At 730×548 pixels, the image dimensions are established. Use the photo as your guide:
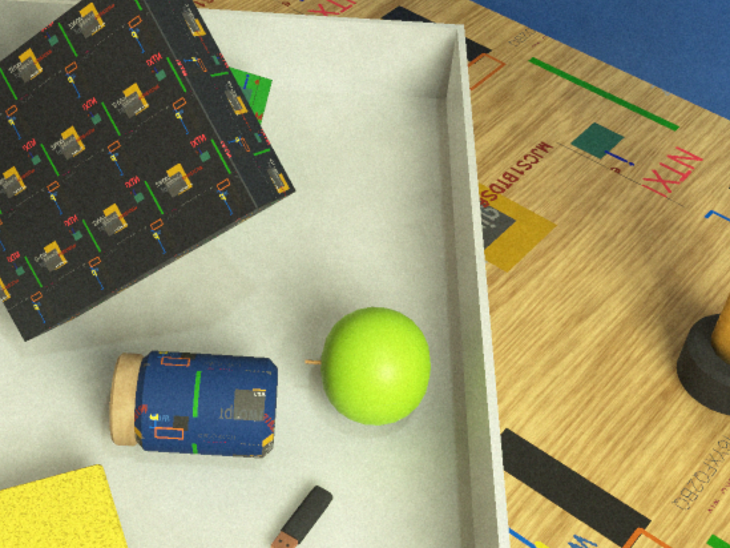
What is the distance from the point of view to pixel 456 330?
0.83 meters

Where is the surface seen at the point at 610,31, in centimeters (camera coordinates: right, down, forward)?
(22.0, -21.7, 106.9)

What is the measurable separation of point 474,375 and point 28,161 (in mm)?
313

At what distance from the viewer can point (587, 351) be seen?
2.739 feet

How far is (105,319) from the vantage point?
816 mm

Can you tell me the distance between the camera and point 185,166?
2.260 ft

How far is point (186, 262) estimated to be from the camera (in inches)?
33.93

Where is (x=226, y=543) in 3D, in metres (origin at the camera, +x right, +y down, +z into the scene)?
(-0.082, 0.161, 0.698)

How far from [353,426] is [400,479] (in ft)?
0.17

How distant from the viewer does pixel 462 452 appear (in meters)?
0.76

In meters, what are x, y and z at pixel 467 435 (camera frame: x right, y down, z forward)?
(0.067, 0.105, 0.770)

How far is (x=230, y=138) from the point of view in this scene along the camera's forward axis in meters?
0.69

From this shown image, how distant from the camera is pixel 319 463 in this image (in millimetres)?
744

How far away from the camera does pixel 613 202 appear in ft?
3.12
